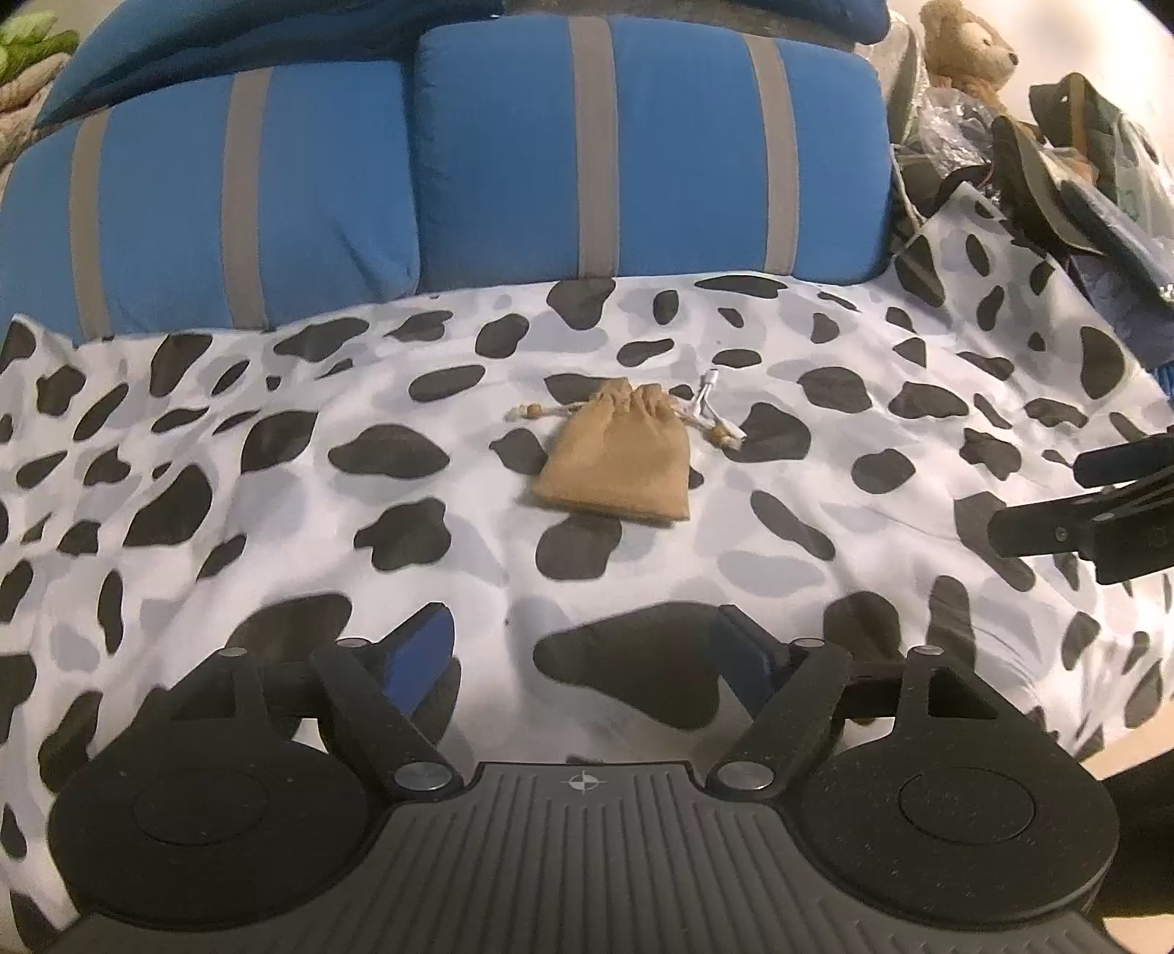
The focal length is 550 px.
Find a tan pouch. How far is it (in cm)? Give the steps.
Position in the image: (621, 452)
Endpoints: (557, 437), (689, 458)
Size in pixels = √((689 − 557)² + (458 − 437)²) = 134 px
True size ≈ 8.8 cm
Distance = focal length × true size / size in pixels = 550 × 8.8 / 134 = 36.1 cm
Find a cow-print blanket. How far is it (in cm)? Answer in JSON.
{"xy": [283, 492], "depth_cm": 32.0}
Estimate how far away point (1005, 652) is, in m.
0.245
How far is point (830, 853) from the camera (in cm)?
4.5
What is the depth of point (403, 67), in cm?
44.8
